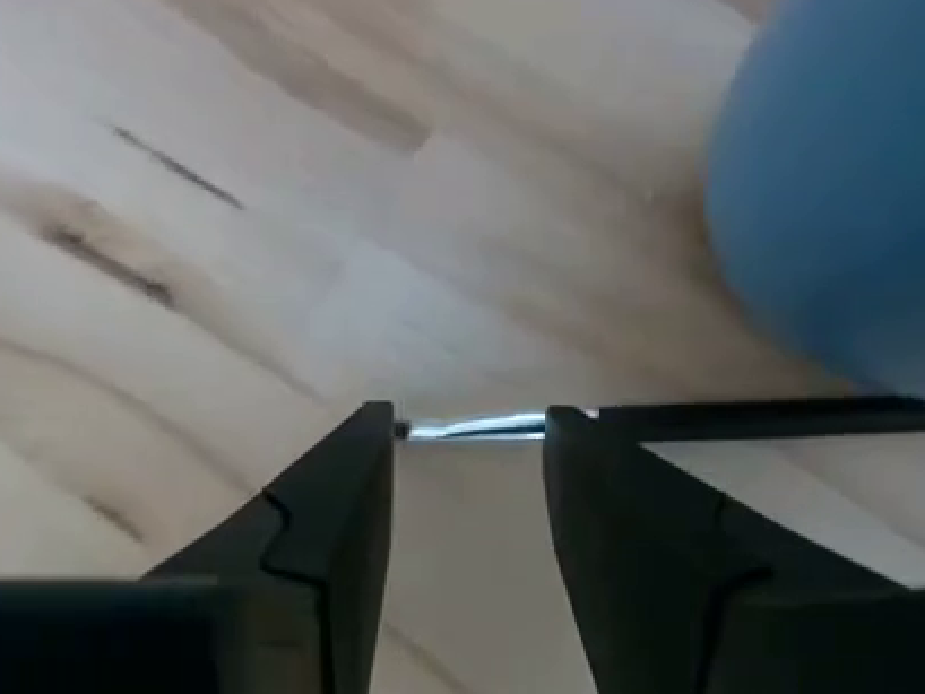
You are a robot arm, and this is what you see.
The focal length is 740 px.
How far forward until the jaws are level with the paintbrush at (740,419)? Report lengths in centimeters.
Looking down the gripper's axis, the fingertips are behind the paintbrush at (740,419) by 1.0 centimeters.
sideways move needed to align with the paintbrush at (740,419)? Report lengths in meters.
For the fingers to line up with the paintbrush at (740,419), the hand should shift 0.045 meters right.
